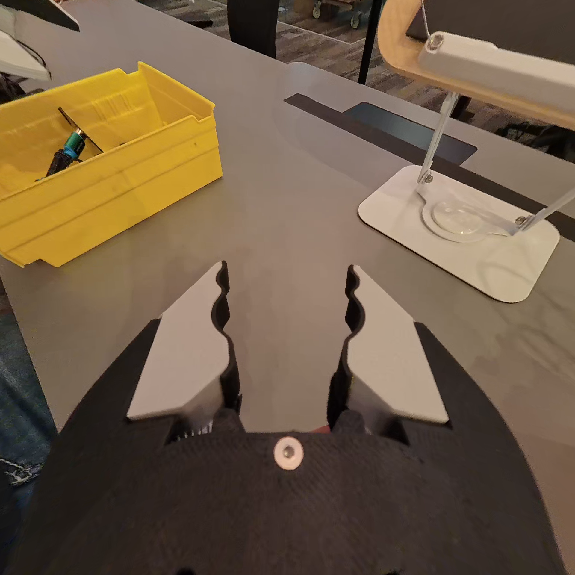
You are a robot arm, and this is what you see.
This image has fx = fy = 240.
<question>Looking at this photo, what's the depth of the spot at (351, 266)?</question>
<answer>The spot at (351, 266) sits about 5.2 in away.</answer>
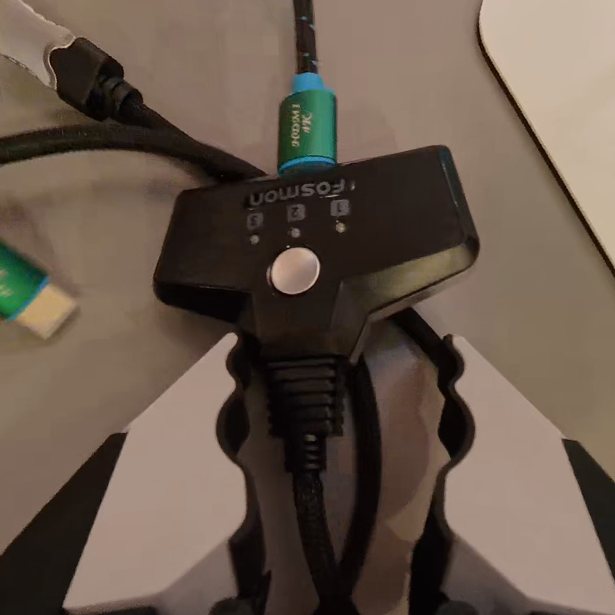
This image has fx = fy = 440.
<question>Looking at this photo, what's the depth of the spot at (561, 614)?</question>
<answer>The spot at (561, 614) sits about 2.0 in away.</answer>
